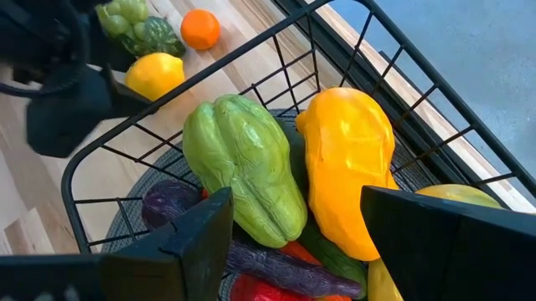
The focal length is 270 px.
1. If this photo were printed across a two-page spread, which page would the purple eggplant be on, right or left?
left
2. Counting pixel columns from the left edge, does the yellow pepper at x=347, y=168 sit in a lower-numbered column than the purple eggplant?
no
